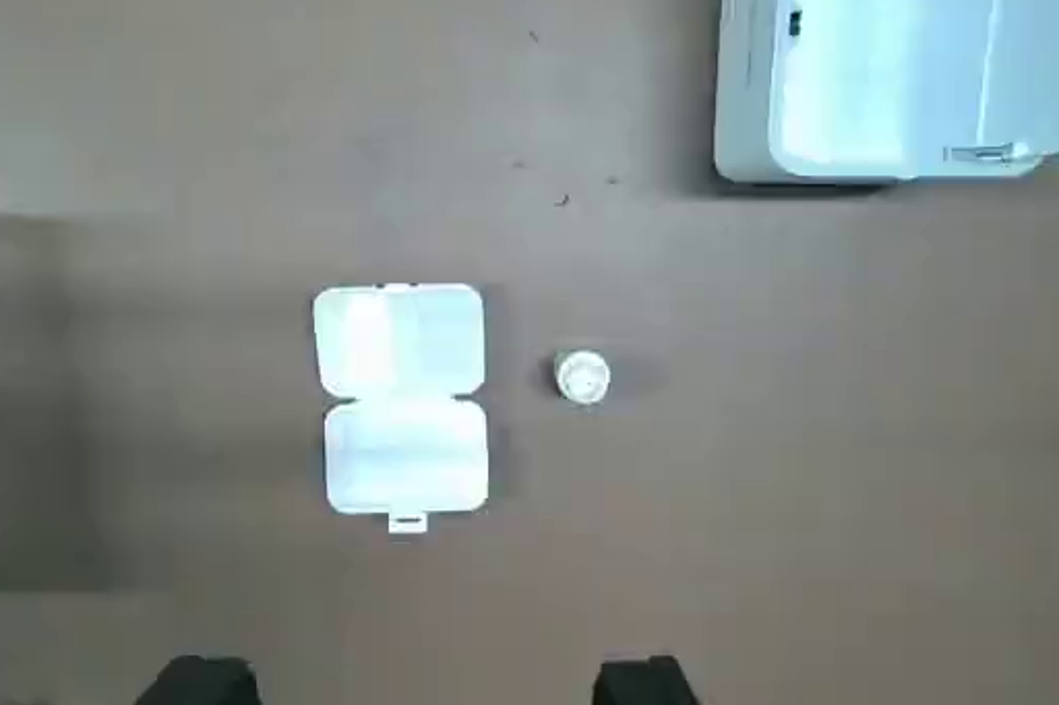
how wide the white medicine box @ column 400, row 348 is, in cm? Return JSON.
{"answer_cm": 10.0}
